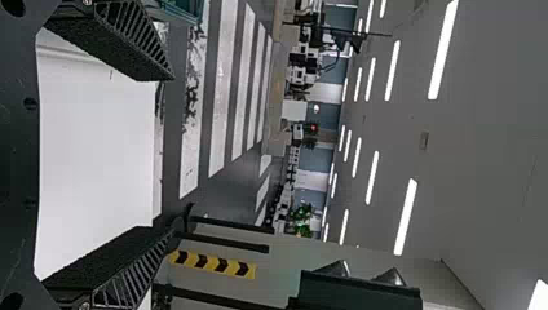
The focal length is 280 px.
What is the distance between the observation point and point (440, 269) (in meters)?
2.797

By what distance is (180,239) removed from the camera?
2.623 meters

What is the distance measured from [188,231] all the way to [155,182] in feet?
3.044

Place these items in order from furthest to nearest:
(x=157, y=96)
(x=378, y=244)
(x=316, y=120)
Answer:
(x=316, y=120), (x=378, y=244), (x=157, y=96)

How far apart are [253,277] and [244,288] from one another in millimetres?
145

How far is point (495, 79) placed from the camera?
251.0cm

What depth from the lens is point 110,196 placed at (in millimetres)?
522

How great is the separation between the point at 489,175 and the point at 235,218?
386.5cm

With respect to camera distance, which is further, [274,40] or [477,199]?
[274,40]

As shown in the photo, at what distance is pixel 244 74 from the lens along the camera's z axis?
4250 mm

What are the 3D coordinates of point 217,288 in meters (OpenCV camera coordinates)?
(-0.507, 1.218, 2.511)

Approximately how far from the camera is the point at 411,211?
3959 millimetres

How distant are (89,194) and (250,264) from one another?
2.231 meters

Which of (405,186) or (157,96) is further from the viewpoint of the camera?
(405,186)

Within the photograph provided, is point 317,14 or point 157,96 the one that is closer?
point 157,96

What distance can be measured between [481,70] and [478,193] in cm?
122.5

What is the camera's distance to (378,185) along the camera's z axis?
590.8 cm

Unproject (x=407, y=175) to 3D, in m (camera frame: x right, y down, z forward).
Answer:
(2.059, 0.330, 4.305)

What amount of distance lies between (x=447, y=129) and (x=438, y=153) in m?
0.305

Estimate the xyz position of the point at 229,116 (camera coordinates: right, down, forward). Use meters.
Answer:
(-0.600, -0.494, 3.767)

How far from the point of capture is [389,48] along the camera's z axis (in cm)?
650.5

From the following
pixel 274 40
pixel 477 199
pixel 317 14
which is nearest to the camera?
pixel 477 199

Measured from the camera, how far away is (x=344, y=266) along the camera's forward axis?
74.31 inches
